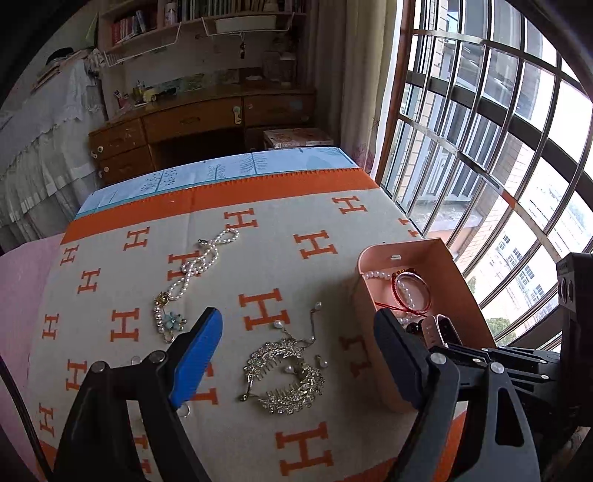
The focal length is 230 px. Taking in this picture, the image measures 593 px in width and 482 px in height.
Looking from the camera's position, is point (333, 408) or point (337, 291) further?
point (337, 291)

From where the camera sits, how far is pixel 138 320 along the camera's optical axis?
0.690 ft

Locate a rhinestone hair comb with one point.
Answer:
(285, 375)

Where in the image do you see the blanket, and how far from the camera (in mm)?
[267, 230], 313 mm

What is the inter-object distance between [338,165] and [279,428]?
0.466 meters

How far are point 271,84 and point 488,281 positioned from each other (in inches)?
52.38

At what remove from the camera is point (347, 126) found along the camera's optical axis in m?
0.688

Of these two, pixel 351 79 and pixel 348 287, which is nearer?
pixel 348 287

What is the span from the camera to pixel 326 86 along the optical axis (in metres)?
0.824

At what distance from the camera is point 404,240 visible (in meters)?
0.311

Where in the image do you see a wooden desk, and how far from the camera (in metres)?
[193, 119], 0.847 metres

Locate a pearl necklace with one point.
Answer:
(196, 263)

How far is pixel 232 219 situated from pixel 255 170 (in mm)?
152

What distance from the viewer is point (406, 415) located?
0.511ft

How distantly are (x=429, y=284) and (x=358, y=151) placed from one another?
1.901 ft

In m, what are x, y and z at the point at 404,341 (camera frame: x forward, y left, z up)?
(0.080, -0.044, -0.036)

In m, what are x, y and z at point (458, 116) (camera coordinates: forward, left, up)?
(0.474, -0.505, 0.418)

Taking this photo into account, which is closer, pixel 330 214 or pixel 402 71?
pixel 330 214

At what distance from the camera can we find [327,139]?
2.703 ft

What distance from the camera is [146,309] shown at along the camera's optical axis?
22.1 cm

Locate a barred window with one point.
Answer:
(482, 148)

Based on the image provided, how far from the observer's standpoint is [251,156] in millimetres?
475
